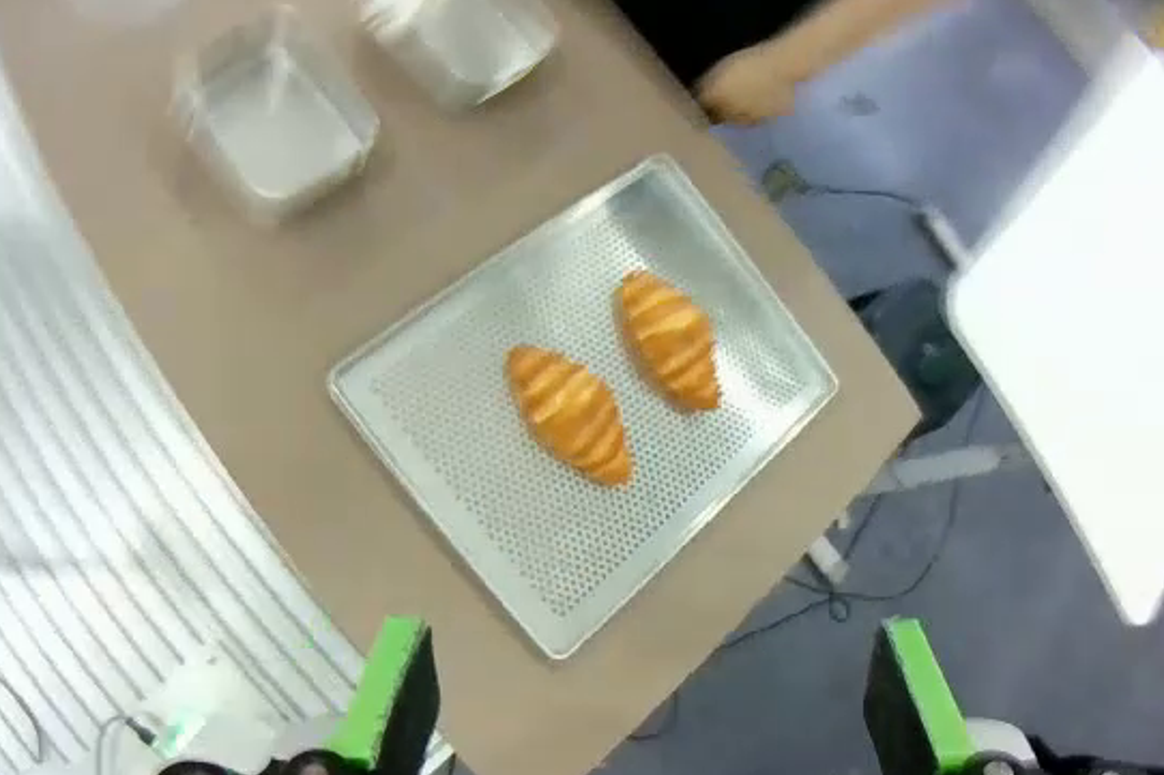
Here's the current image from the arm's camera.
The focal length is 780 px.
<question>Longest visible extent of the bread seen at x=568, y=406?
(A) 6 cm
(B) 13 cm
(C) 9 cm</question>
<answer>B</answer>
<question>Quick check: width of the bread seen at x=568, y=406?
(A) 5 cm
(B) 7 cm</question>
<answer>B</answer>
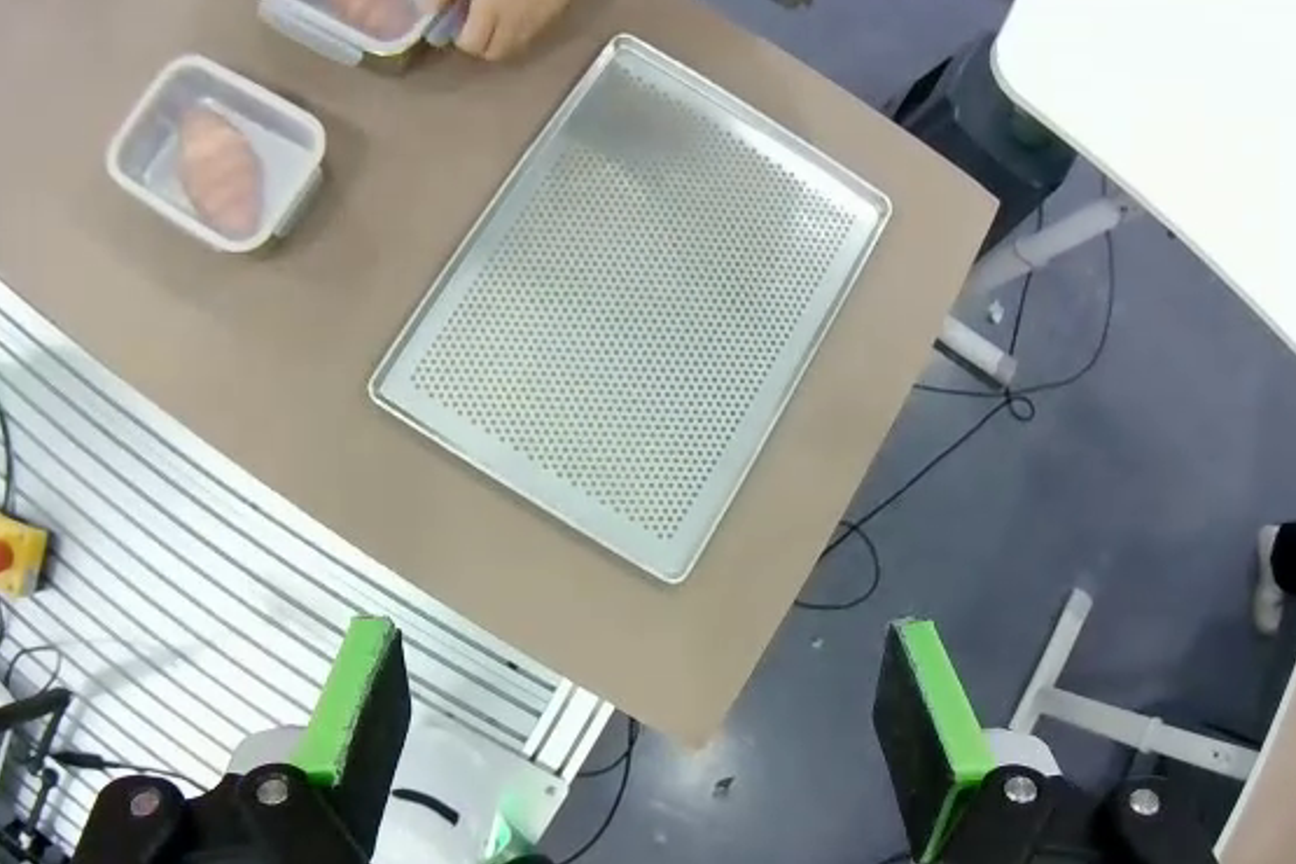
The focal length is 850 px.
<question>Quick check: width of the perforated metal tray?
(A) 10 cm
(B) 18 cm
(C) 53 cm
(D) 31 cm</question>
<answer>D</answer>
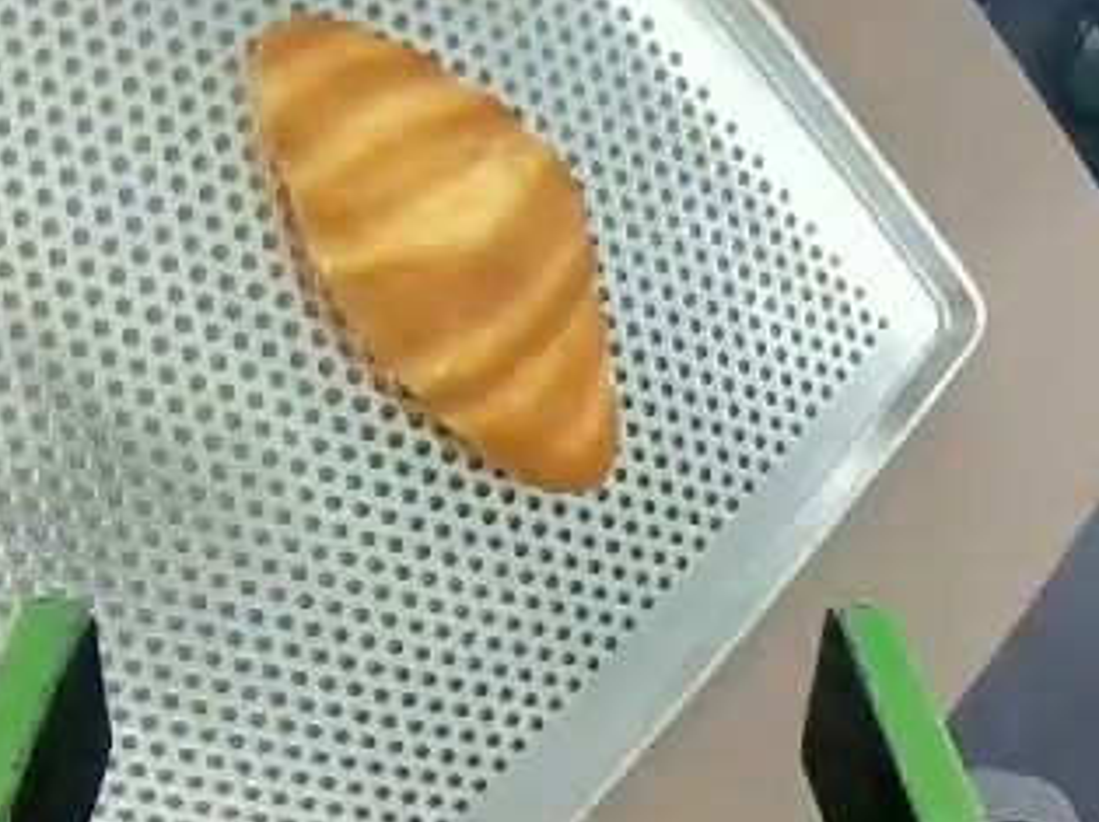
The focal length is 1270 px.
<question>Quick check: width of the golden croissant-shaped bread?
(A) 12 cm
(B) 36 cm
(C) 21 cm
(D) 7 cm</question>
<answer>D</answer>
